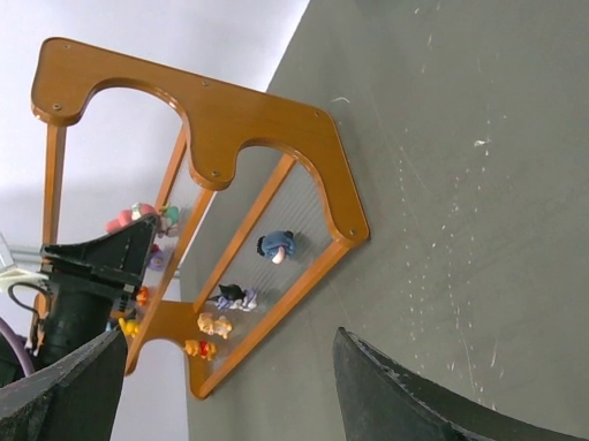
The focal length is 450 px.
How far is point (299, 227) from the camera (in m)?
0.538
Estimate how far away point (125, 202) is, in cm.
95.3
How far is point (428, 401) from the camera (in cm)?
8.9
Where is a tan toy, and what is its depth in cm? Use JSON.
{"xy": [221, 327], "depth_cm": 69.8}
